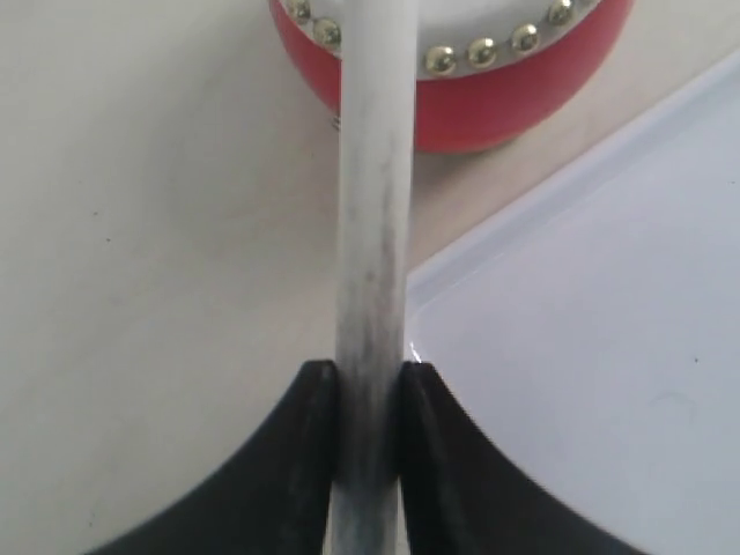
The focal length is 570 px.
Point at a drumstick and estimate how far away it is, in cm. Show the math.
Pixel: (378, 31)
Opposite edges: (339, 276), (405, 278)
Span in the image = sqrt((405 - 339)^2 + (278 - 276)^2) = 66 px
Real span ≈ 1.4 cm
Distance = focal length * real span / span in the image = 570 * 1.4 / 66 = 12.1 cm
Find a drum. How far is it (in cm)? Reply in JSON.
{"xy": [502, 63], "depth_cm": 15.9}
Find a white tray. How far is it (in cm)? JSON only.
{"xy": [576, 320], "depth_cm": 25.2}
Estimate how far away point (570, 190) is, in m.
0.257
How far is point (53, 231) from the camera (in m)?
0.311
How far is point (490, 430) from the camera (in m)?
0.253
